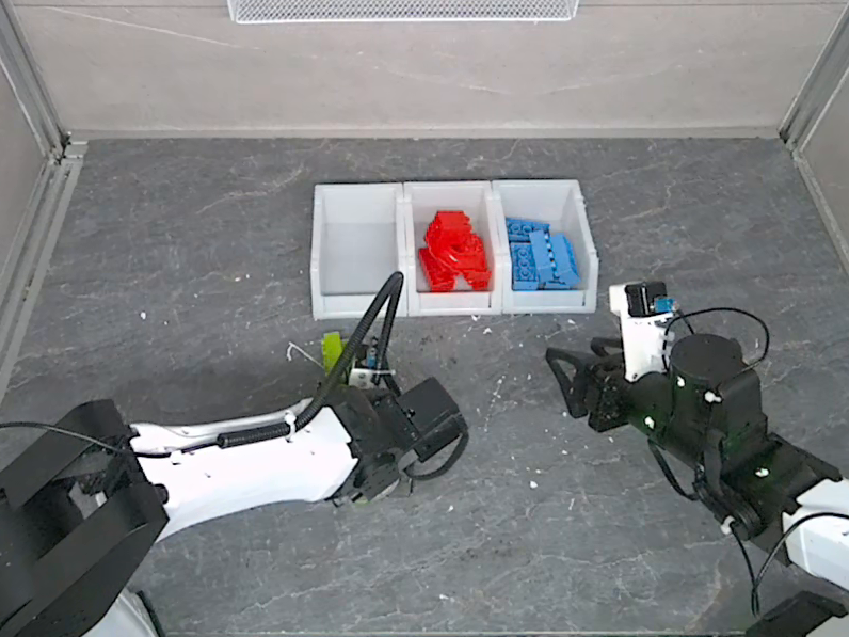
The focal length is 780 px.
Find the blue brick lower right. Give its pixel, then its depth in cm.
(544, 259), 101.3 cm
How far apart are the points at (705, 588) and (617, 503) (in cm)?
11.7
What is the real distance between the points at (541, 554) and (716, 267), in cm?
47.9
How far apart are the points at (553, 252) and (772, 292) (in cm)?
30.8
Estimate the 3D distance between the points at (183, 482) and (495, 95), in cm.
86.2
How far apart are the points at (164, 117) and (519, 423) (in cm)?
72.6
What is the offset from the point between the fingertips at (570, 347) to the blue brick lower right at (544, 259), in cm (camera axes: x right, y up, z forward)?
0.6, 8.2, 17.1
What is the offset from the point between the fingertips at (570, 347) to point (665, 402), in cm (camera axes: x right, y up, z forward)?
5.7, -2.7, -12.9
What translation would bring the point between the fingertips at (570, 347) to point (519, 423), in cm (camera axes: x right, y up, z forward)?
-3.9, -10.7, 9.0
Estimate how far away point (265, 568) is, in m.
0.826
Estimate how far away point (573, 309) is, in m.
1.017
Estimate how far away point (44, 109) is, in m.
1.202
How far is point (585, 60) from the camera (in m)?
1.172
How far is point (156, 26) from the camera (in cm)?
110.4
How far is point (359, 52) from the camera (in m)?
1.156
